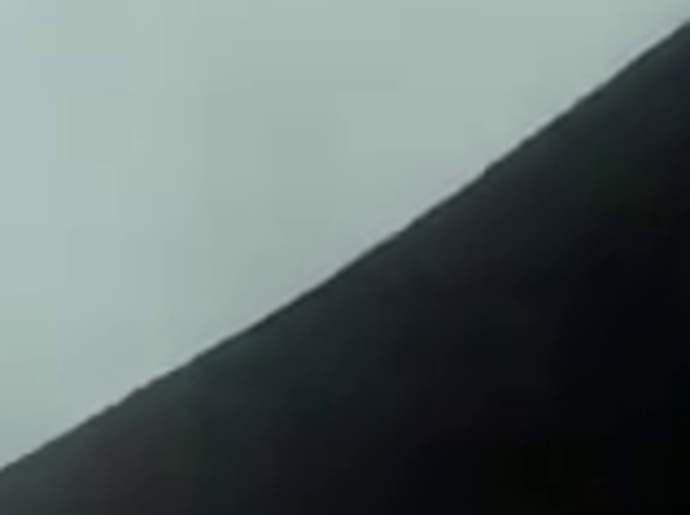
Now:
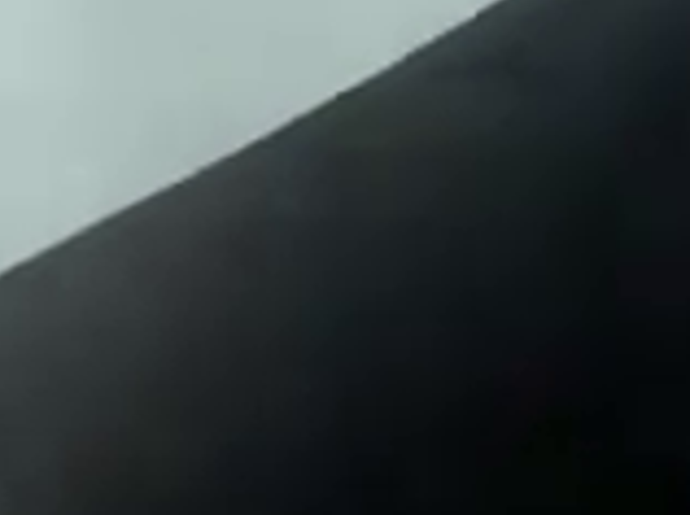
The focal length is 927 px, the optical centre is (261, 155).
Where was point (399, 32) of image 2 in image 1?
[421, 179]
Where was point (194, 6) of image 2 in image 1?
[233, 169]
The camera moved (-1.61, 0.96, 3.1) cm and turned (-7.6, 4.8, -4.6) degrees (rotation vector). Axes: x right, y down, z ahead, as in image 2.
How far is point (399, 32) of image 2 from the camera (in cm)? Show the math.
Same point in image 1: (421, 179)
Lens distortion: small
With the camera's turn undone = (421, 179) rotated by (7.6, -4.8, 4.6) degrees = (345, 66)
Parallax in x = 345 - 399 = -54 px
Pixels from centre = 345 - 261 = 84 px
Depth = (focal length * move right - pixels from centre * move ahead) / parallax = (927 * (-1.61) - 84 * 3.1) / (-54) = (-1492.47 - 260.4) / (-54) = -1752.87 / (-54) = 32.5 cm
